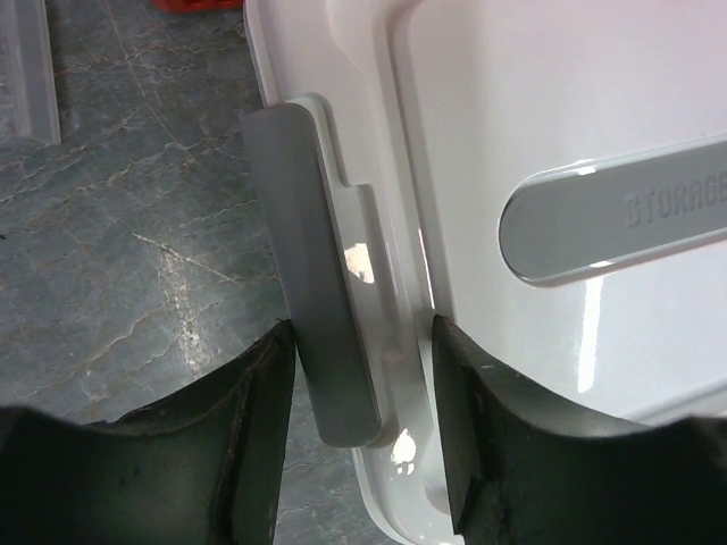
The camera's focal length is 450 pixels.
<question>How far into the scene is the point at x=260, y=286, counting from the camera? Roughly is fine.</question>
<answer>The depth is 28cm.</answer>
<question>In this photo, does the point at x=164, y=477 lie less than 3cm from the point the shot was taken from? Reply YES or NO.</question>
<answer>NO</answer>
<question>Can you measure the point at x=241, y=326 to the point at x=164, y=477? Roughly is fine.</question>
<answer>My estimate is 23cm.</answer>
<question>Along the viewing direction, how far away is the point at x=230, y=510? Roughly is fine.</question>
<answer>It's roughly 7cm from the lens.</answer>
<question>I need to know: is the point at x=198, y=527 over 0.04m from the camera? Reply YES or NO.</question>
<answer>YES</answer>
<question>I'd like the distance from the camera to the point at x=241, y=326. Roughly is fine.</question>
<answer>Close to 28cm.</answer>
